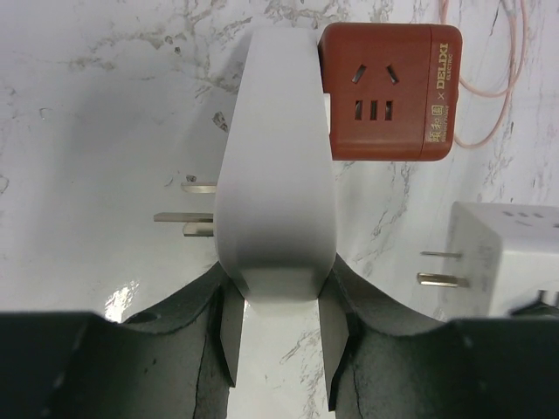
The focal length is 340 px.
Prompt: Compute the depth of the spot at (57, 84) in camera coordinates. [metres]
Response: 0.133 m

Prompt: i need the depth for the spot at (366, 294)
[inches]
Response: 3.6 in

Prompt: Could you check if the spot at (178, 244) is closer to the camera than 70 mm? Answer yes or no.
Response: no

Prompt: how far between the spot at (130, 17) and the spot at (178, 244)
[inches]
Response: 4.1 in

